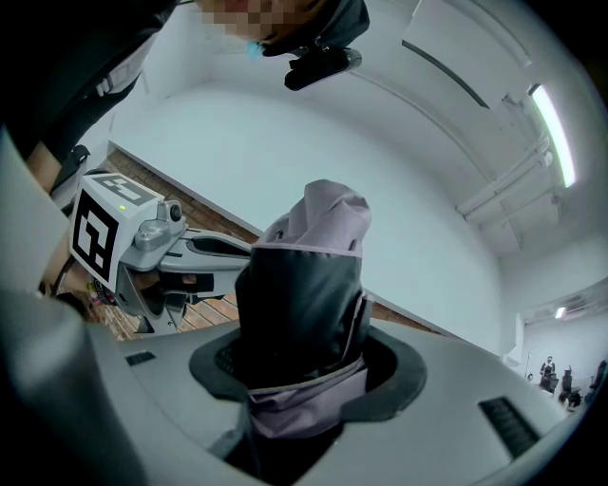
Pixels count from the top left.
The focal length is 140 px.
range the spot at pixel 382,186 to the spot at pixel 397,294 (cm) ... 72
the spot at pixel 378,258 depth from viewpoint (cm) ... 65
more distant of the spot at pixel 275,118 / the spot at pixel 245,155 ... spot at pixel 275,118
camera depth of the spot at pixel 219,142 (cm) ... 77
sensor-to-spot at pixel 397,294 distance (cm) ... 60
